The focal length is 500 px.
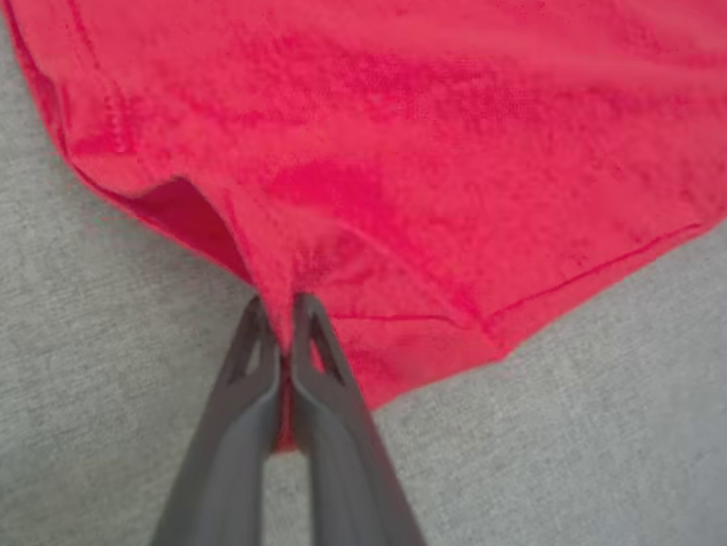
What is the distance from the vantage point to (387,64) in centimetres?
16.0

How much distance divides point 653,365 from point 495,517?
0.259 feet

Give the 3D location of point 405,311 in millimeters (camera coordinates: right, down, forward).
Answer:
(12, 11, 146)

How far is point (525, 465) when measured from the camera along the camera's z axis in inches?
6.26

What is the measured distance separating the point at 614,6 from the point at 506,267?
0.117 m

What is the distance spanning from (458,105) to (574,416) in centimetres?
10.8

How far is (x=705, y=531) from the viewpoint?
185 millimetres

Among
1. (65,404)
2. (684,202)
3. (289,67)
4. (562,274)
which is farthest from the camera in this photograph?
(684,202)

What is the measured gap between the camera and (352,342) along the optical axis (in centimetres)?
13.5

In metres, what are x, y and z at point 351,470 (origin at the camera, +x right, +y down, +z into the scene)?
(-0.002, 0.027, 0.067)

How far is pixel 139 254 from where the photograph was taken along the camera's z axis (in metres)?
0.125

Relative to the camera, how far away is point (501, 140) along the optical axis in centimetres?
17.2

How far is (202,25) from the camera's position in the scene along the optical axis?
5.68 inches

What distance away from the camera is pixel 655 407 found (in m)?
0.182

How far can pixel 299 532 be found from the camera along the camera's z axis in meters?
0.131

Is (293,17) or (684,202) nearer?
(293,17)

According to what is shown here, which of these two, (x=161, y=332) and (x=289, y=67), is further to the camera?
(x=289, y=67)

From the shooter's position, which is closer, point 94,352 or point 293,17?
point 94,352

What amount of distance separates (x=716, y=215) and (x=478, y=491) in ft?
0.445

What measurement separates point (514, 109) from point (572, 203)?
3.7 cm

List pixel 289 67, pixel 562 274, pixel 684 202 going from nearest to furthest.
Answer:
pixel 289 67
pixel 562 274
pixel 684 202

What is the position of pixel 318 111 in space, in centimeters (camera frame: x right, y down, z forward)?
(-1.4, -5.0, 15.2)

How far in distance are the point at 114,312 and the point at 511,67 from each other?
14.9 centimetres
